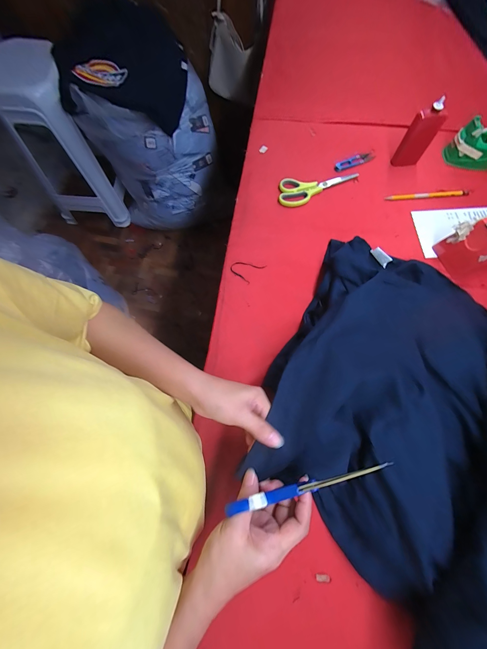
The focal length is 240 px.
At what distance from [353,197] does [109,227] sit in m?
1.450

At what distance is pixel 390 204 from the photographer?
511 mm

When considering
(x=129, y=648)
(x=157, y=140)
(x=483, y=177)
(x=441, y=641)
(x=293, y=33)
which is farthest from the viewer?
(x=157, y=140)

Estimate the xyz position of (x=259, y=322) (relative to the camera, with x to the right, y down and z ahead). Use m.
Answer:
(0.029, -0.003, 0.441)

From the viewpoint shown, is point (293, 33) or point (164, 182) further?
point (164, 182)

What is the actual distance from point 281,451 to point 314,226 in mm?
422

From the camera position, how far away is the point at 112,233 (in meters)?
1.474

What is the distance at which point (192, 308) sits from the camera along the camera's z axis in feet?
4.560

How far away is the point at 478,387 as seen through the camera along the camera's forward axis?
0.355 meters

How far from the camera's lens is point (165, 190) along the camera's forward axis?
1213mm

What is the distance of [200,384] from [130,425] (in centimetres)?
9.7

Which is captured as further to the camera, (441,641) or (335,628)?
(335,628)

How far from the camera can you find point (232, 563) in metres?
0.228

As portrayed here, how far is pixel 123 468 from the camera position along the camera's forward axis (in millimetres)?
191

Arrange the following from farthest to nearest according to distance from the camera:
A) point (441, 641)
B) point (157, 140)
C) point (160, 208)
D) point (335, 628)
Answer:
point (160, 208) > point (157, 140) > point (335, 628) > point (441, 641)

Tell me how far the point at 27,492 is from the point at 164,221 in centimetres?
148.1

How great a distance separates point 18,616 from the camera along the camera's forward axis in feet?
0.409

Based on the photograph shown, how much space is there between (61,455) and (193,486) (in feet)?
0.522

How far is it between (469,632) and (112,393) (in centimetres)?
39.6

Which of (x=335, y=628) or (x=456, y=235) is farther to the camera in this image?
(x=456, y=235)

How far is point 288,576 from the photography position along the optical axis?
330 millimetres

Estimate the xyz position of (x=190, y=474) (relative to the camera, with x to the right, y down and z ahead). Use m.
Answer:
(-0.059, 0.167, 0.268)

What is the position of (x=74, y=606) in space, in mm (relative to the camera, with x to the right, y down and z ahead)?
(-100, 167, 143)
